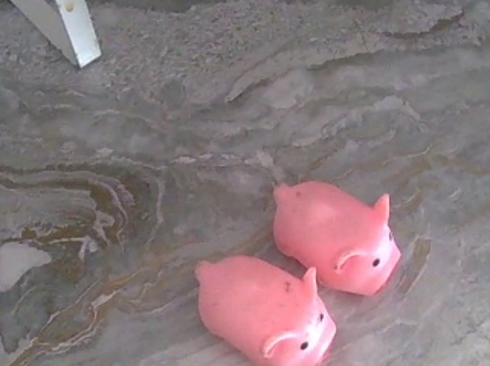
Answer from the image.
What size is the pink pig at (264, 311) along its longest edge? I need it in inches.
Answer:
1.8
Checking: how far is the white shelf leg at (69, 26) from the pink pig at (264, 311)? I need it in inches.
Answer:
5.6
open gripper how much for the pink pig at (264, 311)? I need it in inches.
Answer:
1.2
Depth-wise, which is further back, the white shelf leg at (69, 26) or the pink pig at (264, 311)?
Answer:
white shelf leg
